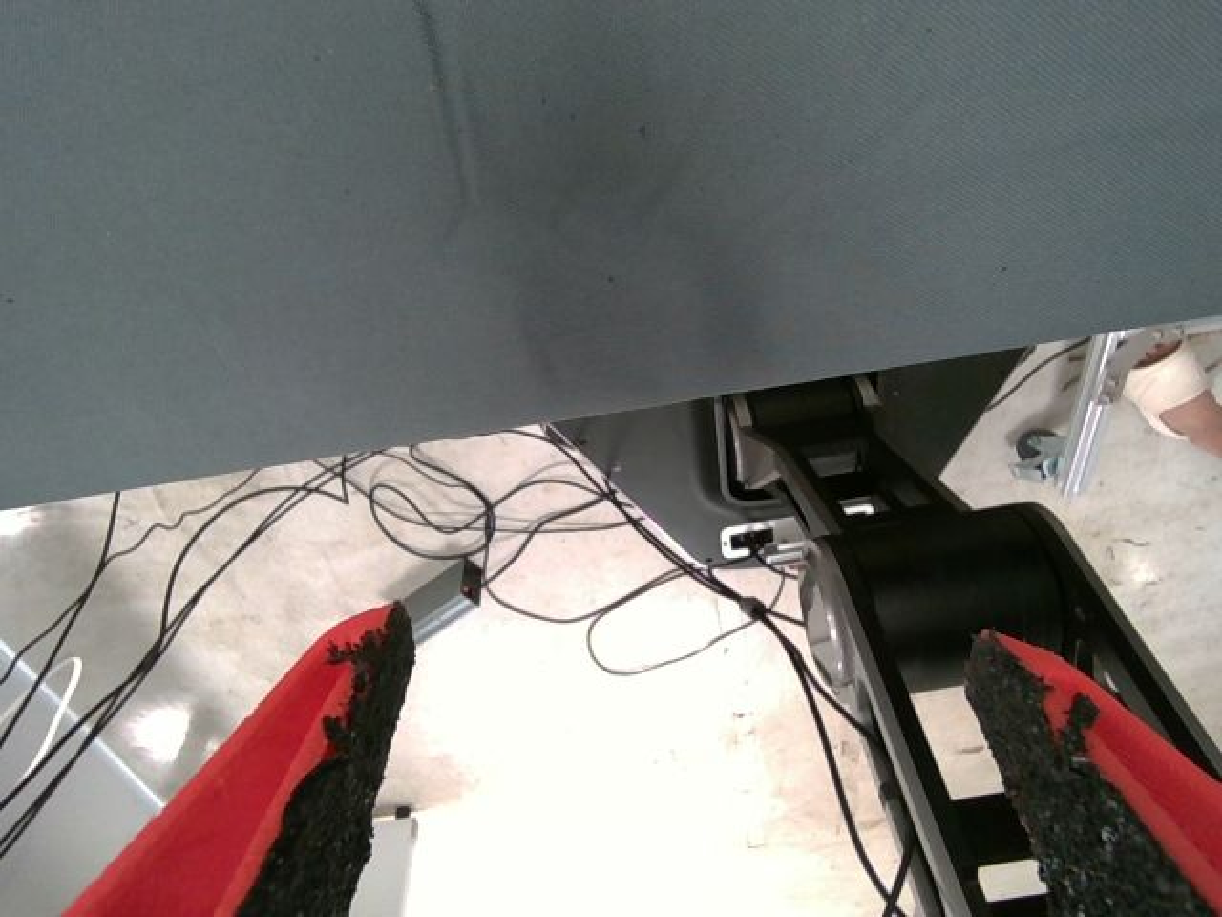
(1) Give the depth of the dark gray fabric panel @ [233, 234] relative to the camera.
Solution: It's roughly 0.188 meters from the lens.
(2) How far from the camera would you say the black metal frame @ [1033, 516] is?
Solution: 0.508 meters.
